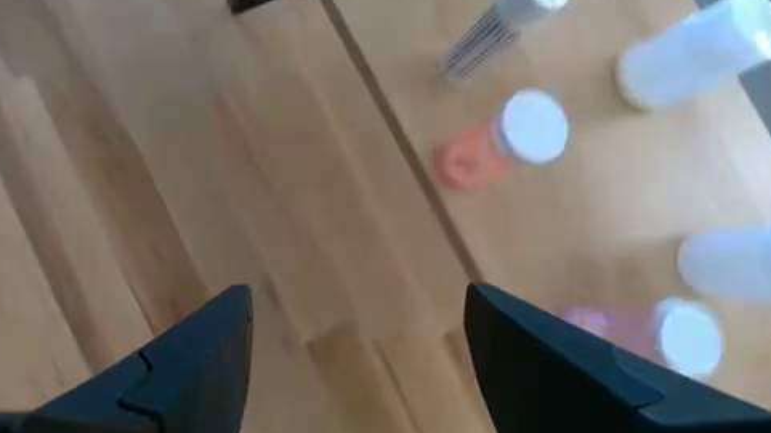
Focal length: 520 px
Q1. Give the up/down error between the gripper's forward axis and the plain white bottle seen at (730, 37), measured in the wrist camera view. Use cm. Roughly is fine.
A1. Up: 5 centimeters

Q2. Which way is the white cap seen at (534, 119) from the hand, and how far along each of the hand's axes in cm? Roughly is fine.
A2. Right: 7 centimeters, then up: 2 centimeters, then forward: 9 centimeters

Q3. Work out how far the plain white bottle seen at (730, 37) is from the camera's viewpoint. Use cm. Roughly is fine.
A3. 21 centimeters

Q4. Lateral offset, tool tip to the plain white bottle seen at (730, 37) in cm? Roughly is fine.
A4. Right: 16 centimeters

